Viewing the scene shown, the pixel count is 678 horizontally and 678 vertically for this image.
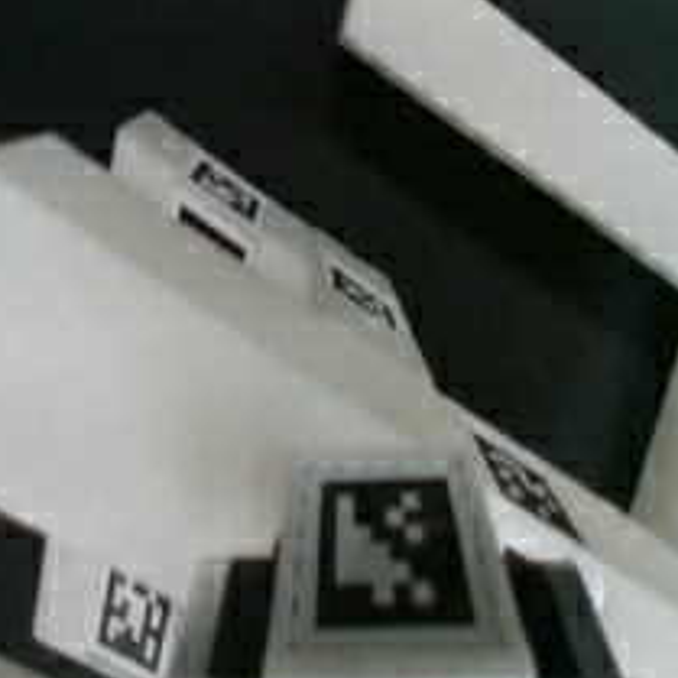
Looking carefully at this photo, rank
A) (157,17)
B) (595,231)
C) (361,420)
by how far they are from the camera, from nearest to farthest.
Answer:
1. (361,420)
2. (157,17)
3. (595,231)

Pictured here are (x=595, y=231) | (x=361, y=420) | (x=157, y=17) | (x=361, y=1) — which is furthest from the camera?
(x=595, y=231)

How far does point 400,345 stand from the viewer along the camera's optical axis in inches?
5.34

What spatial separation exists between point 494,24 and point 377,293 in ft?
0.188

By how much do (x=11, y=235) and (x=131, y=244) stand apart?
0.018m

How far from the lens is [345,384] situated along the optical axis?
0.326 ft

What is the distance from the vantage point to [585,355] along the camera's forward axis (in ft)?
0.656

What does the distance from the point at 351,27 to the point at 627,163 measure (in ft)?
0.291

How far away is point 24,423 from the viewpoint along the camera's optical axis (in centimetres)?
8.8

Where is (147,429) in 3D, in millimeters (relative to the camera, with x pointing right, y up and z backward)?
(-33, -9, -91)

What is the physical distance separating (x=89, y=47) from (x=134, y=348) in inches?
4.33

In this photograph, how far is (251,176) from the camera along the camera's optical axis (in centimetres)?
18.0

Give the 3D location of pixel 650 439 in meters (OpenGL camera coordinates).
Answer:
(0.127, -0.023, -0.208)

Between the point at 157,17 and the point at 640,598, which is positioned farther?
the point at 157,17

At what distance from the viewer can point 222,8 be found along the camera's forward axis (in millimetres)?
172

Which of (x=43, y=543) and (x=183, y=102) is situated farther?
(x=43, y=543)

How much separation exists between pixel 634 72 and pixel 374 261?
10.2 cm

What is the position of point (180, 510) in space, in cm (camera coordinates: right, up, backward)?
(-2.9, -1.7, -9.3)

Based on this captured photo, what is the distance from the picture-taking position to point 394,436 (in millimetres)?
98

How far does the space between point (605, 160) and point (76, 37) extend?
171mm

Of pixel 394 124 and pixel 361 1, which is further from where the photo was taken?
pixel 394 124

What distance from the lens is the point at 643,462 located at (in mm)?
209

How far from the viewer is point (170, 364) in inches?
3.53
